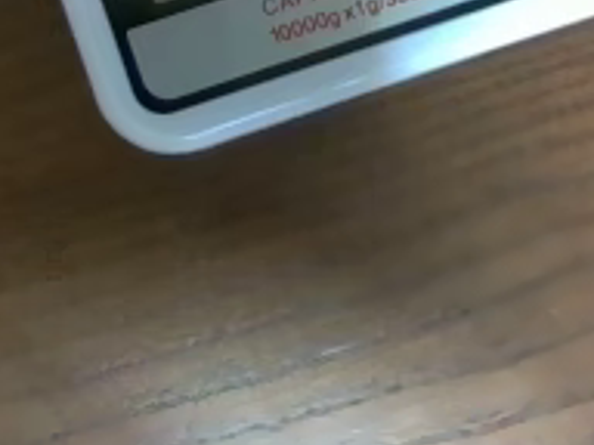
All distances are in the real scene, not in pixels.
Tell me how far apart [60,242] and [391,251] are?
56 mm

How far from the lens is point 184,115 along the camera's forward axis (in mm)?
155

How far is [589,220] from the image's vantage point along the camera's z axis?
0.177 m

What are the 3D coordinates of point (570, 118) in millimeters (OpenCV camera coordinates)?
(48, -18, 177)

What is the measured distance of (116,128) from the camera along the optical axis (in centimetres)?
15.4

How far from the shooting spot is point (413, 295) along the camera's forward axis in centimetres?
17.4

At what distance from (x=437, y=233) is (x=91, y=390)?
64mm

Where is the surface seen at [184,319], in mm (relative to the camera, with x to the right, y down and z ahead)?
(-19, 16, 169)

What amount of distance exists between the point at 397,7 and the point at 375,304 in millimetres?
50

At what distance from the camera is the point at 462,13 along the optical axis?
15.9cm

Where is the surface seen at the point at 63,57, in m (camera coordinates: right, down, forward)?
(-0.039, -0.028, 0.166)

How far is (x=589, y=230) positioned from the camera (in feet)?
0.581

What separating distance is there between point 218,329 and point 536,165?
6.2 cm

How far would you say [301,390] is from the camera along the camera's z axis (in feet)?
0.563

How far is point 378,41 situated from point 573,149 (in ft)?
0.141

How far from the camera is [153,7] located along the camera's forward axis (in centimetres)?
15.2

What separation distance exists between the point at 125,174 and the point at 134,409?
3.9 centimetres

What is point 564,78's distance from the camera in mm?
176
